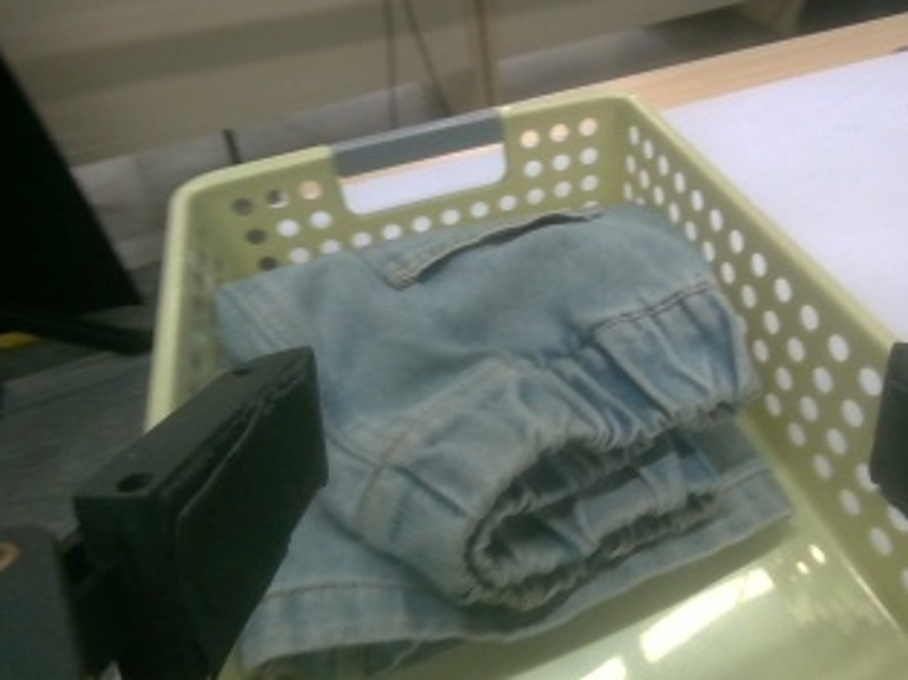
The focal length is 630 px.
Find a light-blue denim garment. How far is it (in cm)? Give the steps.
Location: (537, 373)
Edges: (432, 231), (529, 632)
Size in the image = sqrt((529 - 432)^2 + (632 - 231)^2) = 413 px
Physical size: about 15.2 cm
Depth = focal length * physical size / size in the image = 630 * 15.2 / 413 = 23.2 cm
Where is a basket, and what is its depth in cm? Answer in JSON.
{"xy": [840, 600], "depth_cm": 20.6}
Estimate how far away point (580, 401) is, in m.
0.198
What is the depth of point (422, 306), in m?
0.228
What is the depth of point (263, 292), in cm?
22.7
